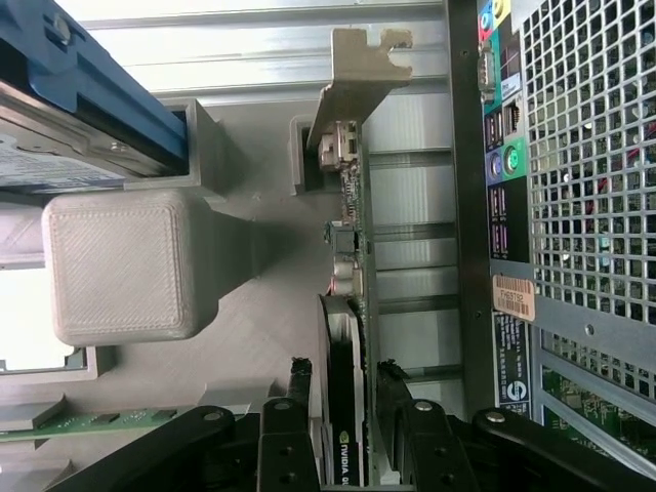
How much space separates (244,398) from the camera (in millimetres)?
202

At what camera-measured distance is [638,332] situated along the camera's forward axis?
0.370 ft

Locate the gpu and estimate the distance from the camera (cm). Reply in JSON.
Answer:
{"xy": [344, 411], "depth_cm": 14.0}

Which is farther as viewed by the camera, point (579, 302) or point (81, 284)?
point (579, 302)

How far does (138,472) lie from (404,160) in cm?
18.8

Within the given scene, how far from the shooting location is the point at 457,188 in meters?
0.203

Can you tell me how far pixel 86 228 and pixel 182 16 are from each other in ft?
0.623

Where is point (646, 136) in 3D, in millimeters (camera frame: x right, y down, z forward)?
(86, -31, 107)

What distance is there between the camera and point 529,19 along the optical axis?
0.156 metres

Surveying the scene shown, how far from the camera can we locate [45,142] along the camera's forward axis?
0.116m

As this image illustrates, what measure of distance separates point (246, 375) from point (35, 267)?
118 millimetres

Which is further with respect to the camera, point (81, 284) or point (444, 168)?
point (444, 168)

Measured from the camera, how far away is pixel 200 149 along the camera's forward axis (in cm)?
17.4

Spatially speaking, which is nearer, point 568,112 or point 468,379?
point 568,112

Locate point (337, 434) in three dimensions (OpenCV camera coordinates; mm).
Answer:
(4, 64, 141)

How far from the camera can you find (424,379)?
0.225m

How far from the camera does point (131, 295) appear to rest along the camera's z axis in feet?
0.238

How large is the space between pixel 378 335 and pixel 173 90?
6.82 inches
